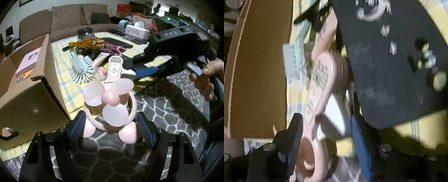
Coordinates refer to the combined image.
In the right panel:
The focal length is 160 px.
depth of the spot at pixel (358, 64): 11.9 centimetres.
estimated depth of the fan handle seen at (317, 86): 13.5 centimetres.
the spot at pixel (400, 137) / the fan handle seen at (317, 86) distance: 8.1 centimetres.
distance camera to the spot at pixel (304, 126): 15.8 centimetres.
